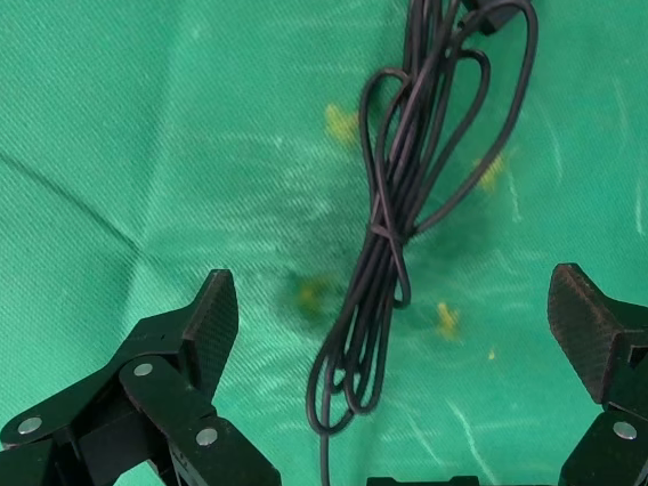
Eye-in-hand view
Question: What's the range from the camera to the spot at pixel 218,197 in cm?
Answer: About 15.9 cm from the camera.

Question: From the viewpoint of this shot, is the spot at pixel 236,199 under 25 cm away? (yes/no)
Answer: yes

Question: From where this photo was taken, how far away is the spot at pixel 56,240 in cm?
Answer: About 15.3 cm.

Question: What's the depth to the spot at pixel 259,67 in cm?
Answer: Roughly 15.4 cm from the viewpoint.

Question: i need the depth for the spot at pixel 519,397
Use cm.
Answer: Somewhere near 19.6 cm.

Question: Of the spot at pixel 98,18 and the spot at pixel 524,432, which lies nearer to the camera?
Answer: The spot at pixel 98,18 sits closer.

